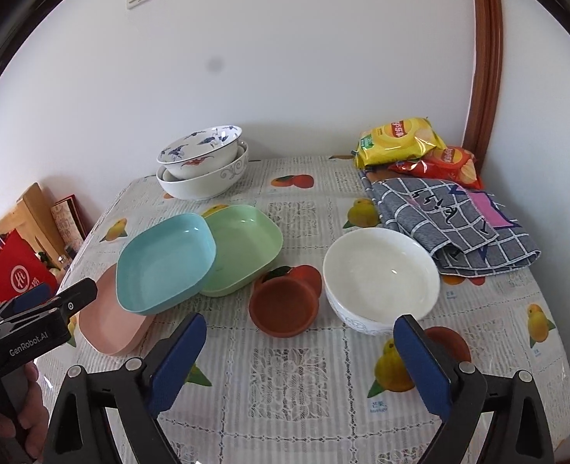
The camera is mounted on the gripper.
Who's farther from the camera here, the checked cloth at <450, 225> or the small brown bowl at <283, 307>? The checked cloth.
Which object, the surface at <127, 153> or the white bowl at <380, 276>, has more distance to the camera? The surface at <127, 153>.
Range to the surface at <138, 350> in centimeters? 23.0cm.
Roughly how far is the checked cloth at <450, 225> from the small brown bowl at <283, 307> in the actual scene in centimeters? 26.9cm.
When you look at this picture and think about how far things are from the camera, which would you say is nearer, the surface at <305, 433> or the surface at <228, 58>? The surface at <305, 433>.
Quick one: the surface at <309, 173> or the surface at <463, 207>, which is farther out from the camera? The surface at <309, 173>.
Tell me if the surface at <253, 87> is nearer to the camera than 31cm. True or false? False.
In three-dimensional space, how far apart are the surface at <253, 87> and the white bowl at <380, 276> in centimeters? 46.5cm.
